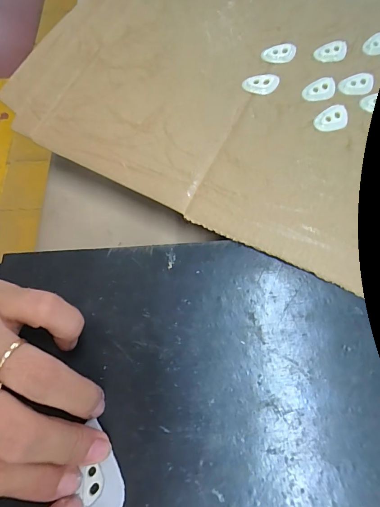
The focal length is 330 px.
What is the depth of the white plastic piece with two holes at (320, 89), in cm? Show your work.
Opposite edges: (301, 93), (335, 86)
True size ≈ 2.4 cm
Apparent size = √((335 - 301)² + (93 - 86)²) = 35 px
Depth = focal length · true size / apparent size = 330 · 2.4 / 35 = 22.6 cm
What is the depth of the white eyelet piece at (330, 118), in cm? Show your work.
Opposite edges: (313, 120), (348, 120)
True size ≈ 2.3 cm
Apparent size = 348 - 313 = 35 px
Depth = focal length · true size / apparent size = 330 · 2.3 / 35 = 21.7 cm
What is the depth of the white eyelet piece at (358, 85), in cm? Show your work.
Opposite edges: (338, 84), (373, 84)
True size ≈ 2.5 cm
Apparent size = 373 - 338 = 35 px
Depth = focal length · true size / apparent size = 330 · 2.5 / 35 = 23.6 cm
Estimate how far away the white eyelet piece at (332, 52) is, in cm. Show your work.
Opposite edges: (313, 55), (347, 49)
True size ≈ 2.5 cm
Apparent size = √((347 - 313)² + (55 - 49)²) = 35 px
Depth = focal length · true size / apparent size = 330 · 2.5 / 35 = 23.6 cm
